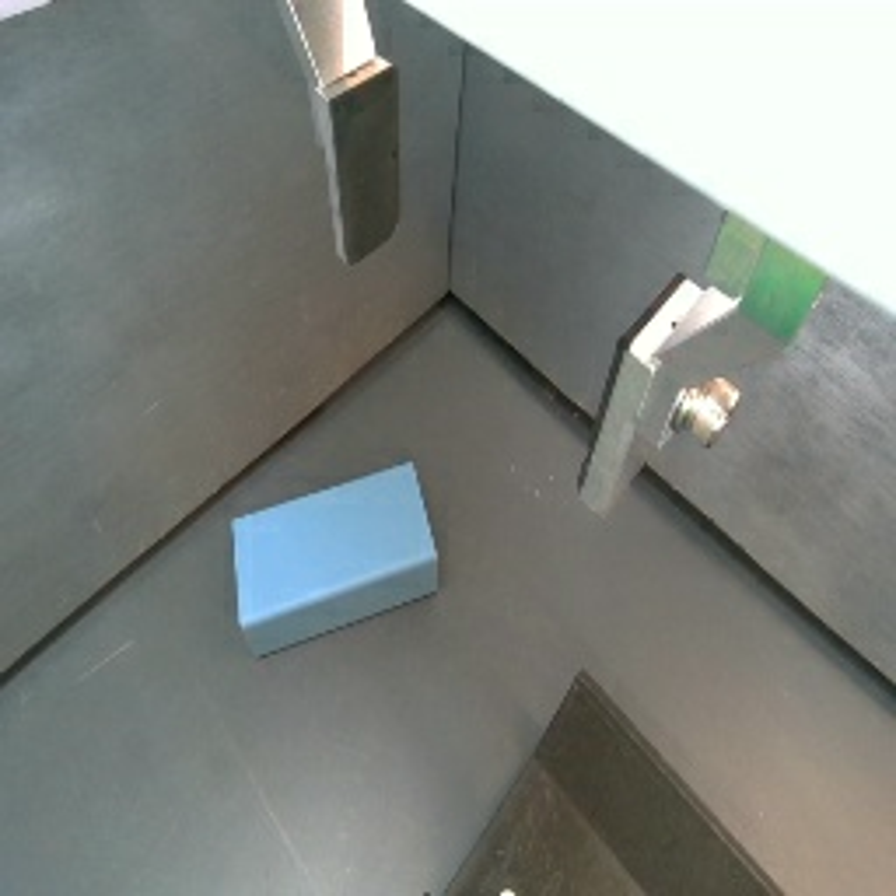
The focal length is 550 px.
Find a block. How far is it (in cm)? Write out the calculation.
Position in the image: (351, 551)
Opposite edges: (239, 590), (428, 527)
Apparent size = √((428 − 239)² + (590 − 527)²) = 199 px
Real size ≈ 9.8 cm
Depth = focal length × real size ÷ apparent size = 550 × 9.8 ÷ 199 = 27.1 cm
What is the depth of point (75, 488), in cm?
29.0
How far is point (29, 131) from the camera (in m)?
0.275
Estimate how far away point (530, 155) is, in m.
0.377
